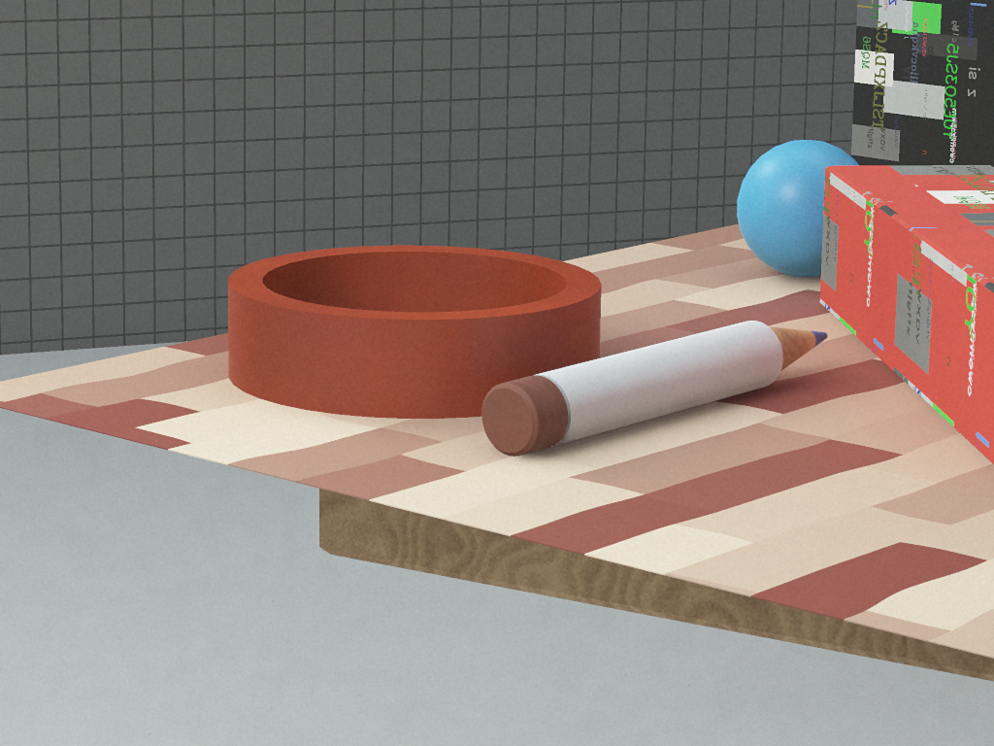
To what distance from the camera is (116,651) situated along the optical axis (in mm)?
2553

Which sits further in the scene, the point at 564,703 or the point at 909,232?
the point at 564,703

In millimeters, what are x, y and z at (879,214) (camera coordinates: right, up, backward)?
(99, 41, -822)

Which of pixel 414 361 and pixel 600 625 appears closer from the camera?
pixel 414 361

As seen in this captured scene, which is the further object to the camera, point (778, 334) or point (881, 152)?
point (881, 152)

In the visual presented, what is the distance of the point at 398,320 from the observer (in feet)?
2.464

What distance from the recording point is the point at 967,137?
102.3 centimetres

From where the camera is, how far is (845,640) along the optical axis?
0.681 m

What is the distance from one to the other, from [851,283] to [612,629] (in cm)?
179.0

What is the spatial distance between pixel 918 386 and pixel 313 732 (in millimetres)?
1626

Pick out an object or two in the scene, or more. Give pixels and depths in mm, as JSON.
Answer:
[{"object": "marker", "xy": [639, 385], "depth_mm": 744}]

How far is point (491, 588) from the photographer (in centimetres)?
273.7

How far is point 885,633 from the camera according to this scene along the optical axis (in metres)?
0.676

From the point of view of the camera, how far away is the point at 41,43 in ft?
11.550

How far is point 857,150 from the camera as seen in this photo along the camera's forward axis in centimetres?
105.2

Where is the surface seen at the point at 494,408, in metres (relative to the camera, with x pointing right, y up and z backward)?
(-0.001, -0.008, -0.723)

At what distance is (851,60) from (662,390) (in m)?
3.215

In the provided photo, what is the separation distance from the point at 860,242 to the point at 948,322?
0.296 ft
